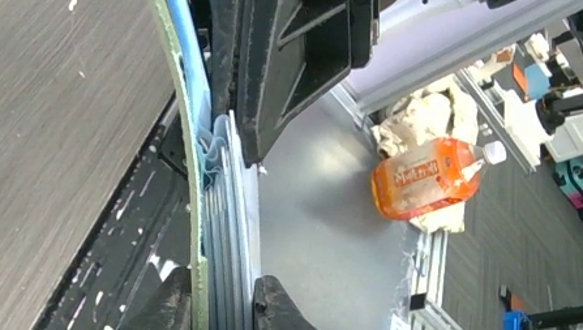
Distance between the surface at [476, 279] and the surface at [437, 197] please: 270.3 centimeters
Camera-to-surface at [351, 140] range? 96.2 centimeters
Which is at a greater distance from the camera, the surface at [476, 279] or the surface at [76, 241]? the surface at [476, 279]
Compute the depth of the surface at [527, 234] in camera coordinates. 426.4 centimeters
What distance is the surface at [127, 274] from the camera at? 54.0 centimeters
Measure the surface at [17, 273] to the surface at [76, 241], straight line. 6.6 centimeters
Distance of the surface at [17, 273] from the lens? 45.9 centimeters
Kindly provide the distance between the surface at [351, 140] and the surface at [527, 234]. 371.2 centimeters
